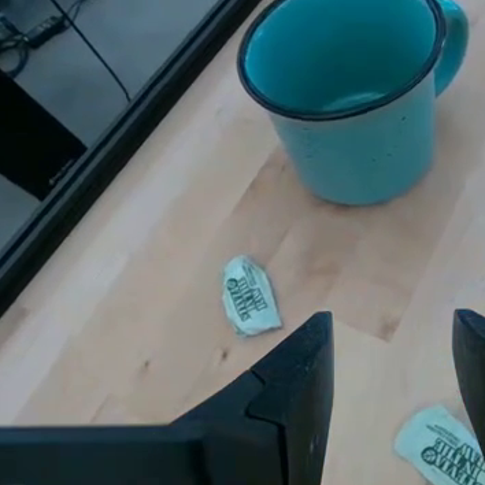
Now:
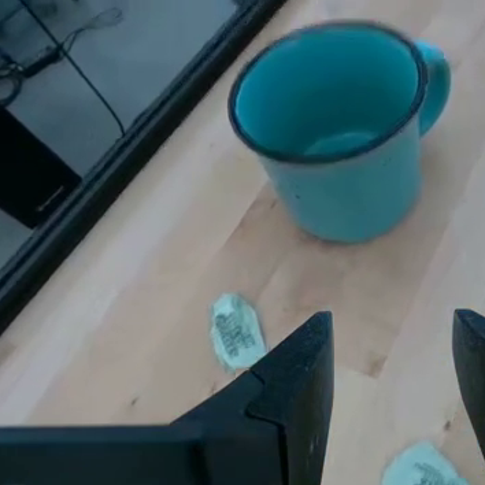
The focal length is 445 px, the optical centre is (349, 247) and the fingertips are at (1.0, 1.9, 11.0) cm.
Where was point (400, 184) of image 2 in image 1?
[415, 144]
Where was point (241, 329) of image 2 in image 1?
[253, 293]
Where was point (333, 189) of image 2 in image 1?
[346, 148]
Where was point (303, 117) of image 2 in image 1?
[314, 75]
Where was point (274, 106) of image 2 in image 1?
[285, 62]
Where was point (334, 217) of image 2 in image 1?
[347, 178]
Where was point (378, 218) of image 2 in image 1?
[393, 179]
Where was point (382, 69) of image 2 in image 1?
[398, 23]
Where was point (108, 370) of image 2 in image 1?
[121, 334]
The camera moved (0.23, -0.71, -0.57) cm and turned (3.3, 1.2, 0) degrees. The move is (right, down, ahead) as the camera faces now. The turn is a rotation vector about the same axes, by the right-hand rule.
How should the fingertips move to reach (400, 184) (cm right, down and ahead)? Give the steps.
In image 1: (415, 144)
Lens distortion: small
With the camera's turn undone = (415, 144) rotated by (-3.3, -1.2, 0) degrees = (405, 171)
Shift in y = 171 - 184 = -13 px
Pixels from centre = 171 - 247 = -76 px
Depth = (focal length * move down - pixels from centre * move ahead) / shift = (445 * (-0.71) - (-76) * (-0.57)) / (-13) = (-315.95 - 43.32) / (-13) = -359.27 / (-13) = 27.6 cm
Right of the camera = (x - centre x) * depth / focal length = (400 - 349) * 27.6 / 445 = 3.2 cm
Down from the camera = (y - centre y) * depth / focal length = (184 - 247) * 27.6 / 445 = -3.9 cm
Offset = (right, down, depth) - fingertips = (3.2, -3.9, 27.6) - (1.0, 1.9, 11.0) = (2.2, -5.8, 16.6) cm
Is that point where the fingertips would close? no
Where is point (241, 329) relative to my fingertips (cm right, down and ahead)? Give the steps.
In image 1: (253, 293)
Lens distortion: small
With the camera's turn undone = (253, 293) rotated by (-3.3, -1.2, 0) degrees = (242, 319)
Shift in y = 319 - 329 = -10 px
Pixels from centre = 319 - 247 = 72 px
Depth = (focal length * move down - pixels from centre * move ahead) / shift = (445 * (-0.71) - 72 * (-0.57)) / (-10) = (-315.95 - (-41.04)) / (-10) = -274.91 / (-10) = 27.5 cm
Right of the camera = (x - centre x) * depth / focal length = (241 - 349) * 27.5 / 445 = -6.7 cm
Down from the camera = (y - centre y) * depth / focal length = (329 - 247) * 27.5 / 445 = 5.1 cm
Offset = (right, down, depth) - fingertips = (-6.7, 5.1, 27.5) - (1.0, 1.9, 11.0) = (-7.7, 3.2, 16.5) cm
Is that point where the fingertips would close? no
